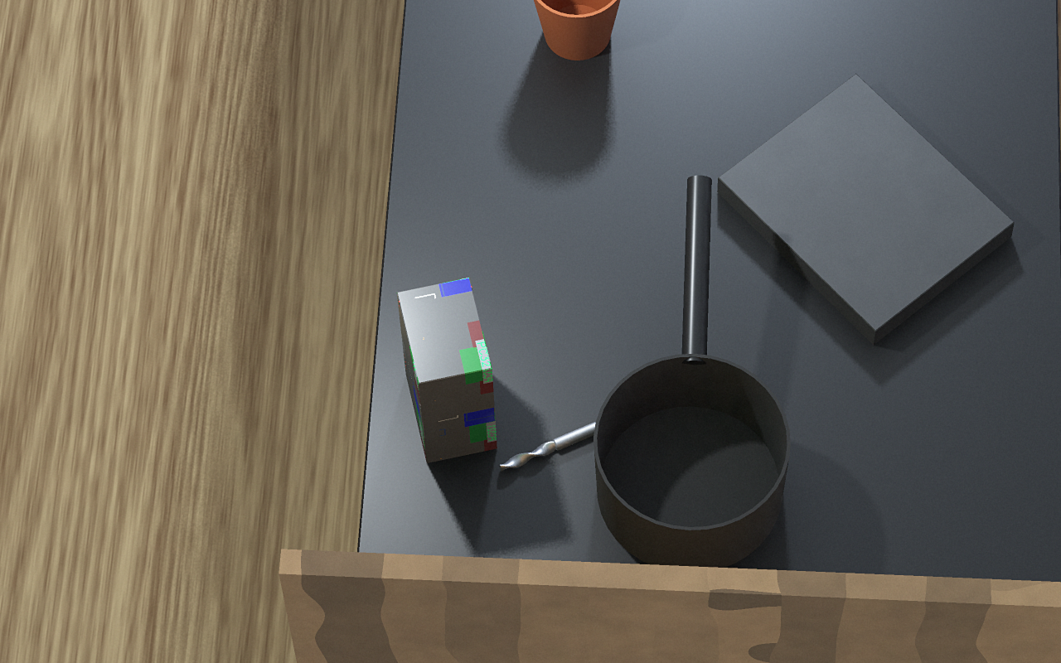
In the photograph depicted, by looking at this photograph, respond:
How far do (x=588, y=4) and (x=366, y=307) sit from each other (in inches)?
31.90

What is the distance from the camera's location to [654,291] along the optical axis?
10.521 feet

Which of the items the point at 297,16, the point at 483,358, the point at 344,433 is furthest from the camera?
the point at 297,16

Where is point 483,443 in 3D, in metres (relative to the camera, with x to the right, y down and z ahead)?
(-0.042, 0.100, 3.119)

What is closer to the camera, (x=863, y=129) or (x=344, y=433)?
(x=863, y=129)

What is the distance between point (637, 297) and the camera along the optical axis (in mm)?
3204

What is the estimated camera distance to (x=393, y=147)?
3285mm

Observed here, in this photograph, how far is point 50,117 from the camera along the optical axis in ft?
13.769

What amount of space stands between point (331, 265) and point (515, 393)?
0.968m

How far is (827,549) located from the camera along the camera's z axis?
3.082 m

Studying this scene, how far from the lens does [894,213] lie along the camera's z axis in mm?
3209

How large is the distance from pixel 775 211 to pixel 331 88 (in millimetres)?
1113

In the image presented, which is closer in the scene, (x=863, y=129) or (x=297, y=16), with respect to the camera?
(x=863, y=129)

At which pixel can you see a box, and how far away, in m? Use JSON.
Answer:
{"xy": [448, 370], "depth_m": 2.997}

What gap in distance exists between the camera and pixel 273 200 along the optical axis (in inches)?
162.84

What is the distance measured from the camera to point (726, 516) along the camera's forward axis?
10.151ft

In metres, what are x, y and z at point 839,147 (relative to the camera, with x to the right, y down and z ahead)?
(0.285, -0.170, 3.243)

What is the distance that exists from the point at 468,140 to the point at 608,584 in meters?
0.816
